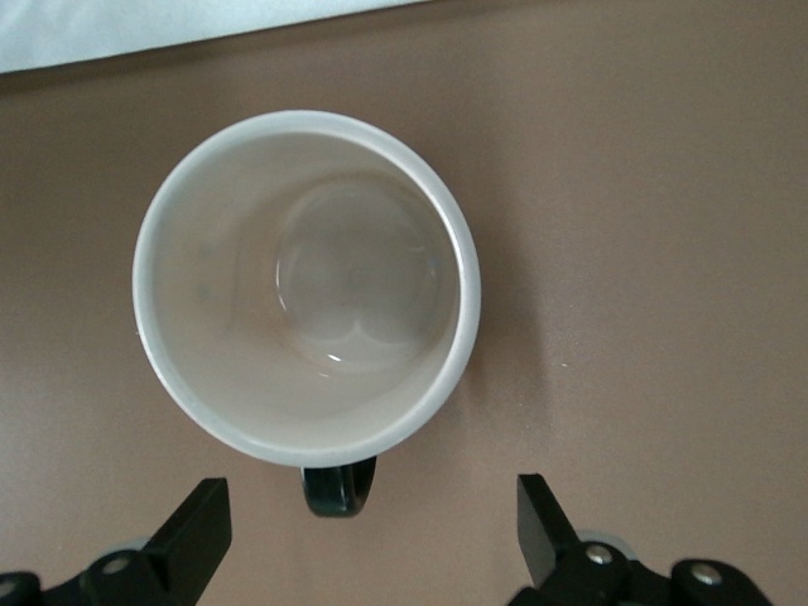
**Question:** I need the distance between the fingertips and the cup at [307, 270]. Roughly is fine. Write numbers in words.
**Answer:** Ten centimetres

